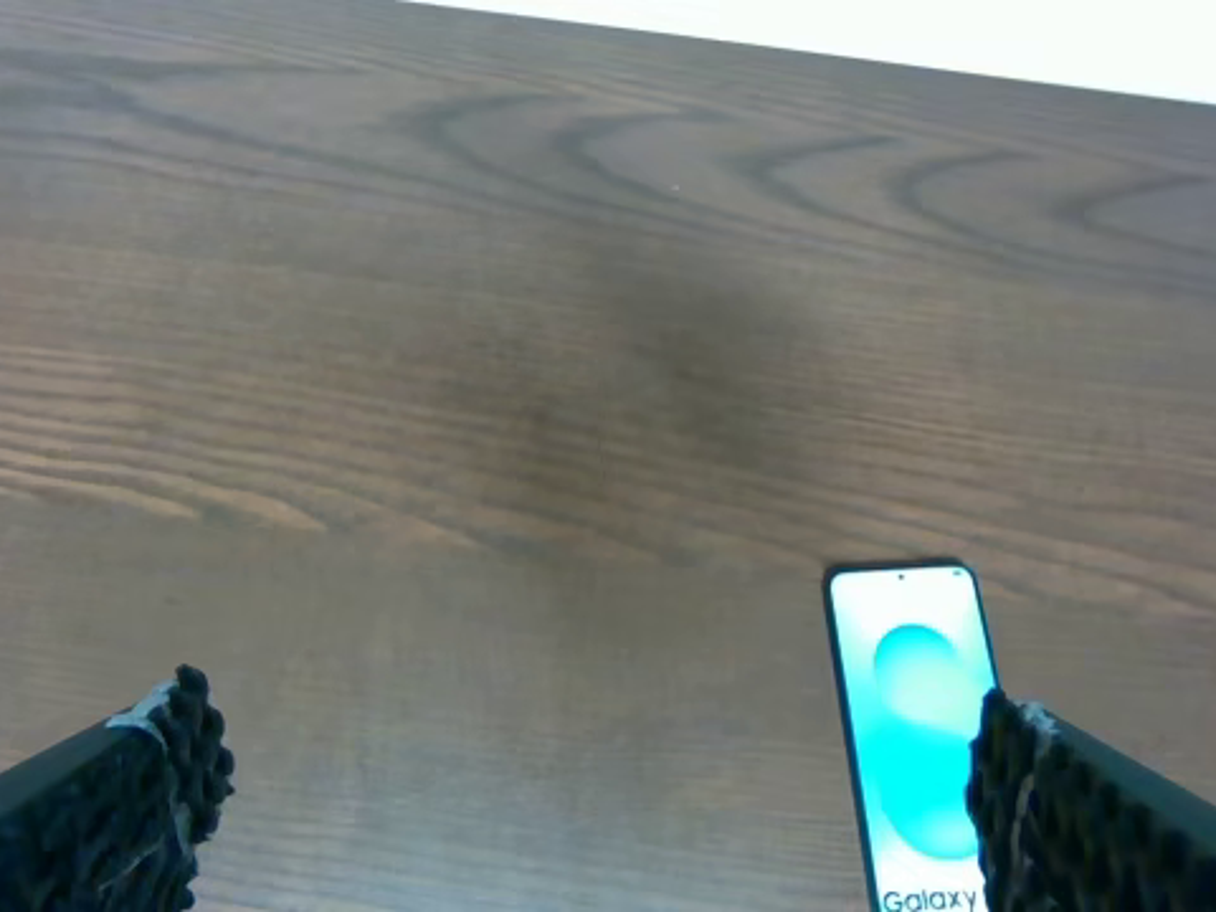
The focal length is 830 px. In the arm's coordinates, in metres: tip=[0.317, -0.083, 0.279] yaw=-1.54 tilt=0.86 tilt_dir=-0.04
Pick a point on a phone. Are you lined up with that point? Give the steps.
Phone: pixel (915, 675)
Going straight down, the gripper lands at: (540, 792)
Offset right in the picture ≈ 0.173 m
Offset up in the picture ≈ 0.053 m
Picture right, in the arm's axes = (cos(yaw), sin(yaw)) = (cos(-1.54), sin(-1.54)) = (0.031, -1.000)
Picture up, in the arm's axes = (-sin(yaw), cos(yaw)) = (1.000, 0.031)
Move = offset right × picture right + offset up × picture up = 0.173 × (0.031, -1.000) + 0.053 × (1.000, 0.031) = (0.058, -0.171) m
Target = tip + move = (0.317, -0.083) + (0.058, -0.171) = (0.375, -0.254) m
Length of the move = √(0.058² + (-0.171)²) = 0.181 m
Lined up (within 0.02 m)? 0.181 ≥ 0.02, so no
